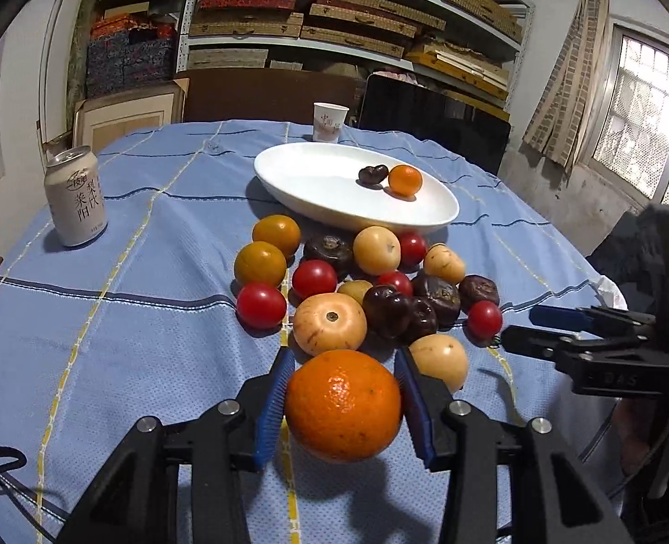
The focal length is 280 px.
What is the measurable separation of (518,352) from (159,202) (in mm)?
357

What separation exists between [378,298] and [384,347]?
38 mm

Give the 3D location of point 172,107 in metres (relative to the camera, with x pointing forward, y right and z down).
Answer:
(0.985, -0.747, -0.767)

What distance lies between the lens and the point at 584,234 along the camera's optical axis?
1.061 meters

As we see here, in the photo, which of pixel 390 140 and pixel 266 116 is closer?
pixel 390 140

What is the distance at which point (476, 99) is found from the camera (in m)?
1.354

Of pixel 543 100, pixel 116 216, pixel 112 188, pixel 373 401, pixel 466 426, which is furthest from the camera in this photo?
pixel 543 100

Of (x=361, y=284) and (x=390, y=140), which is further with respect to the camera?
(x=390, y=140)

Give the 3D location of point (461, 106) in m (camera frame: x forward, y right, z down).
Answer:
(1.266, 0.696, -0.935)

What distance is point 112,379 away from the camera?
121 millimetres

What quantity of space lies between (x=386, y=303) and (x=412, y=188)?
9.62 inches

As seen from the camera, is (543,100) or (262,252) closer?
(262,252)

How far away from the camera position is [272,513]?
90 mm

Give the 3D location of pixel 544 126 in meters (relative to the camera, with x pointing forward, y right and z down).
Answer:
(1.131, 1.187, -0.858)

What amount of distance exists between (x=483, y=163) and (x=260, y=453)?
189.5cm

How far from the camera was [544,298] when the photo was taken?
0.266m

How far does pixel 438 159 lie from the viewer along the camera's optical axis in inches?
24.97

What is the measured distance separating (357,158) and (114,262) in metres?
0.370

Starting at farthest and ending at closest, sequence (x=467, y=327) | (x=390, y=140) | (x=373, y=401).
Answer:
1. (x=390, y=140)
2. (x=467, y=327)
3. (x=373, y=401)

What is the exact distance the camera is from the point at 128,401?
114mm

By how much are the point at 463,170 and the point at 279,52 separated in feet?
3.709

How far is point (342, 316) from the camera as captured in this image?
16.2 centimetres

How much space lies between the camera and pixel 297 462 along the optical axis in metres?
0.114
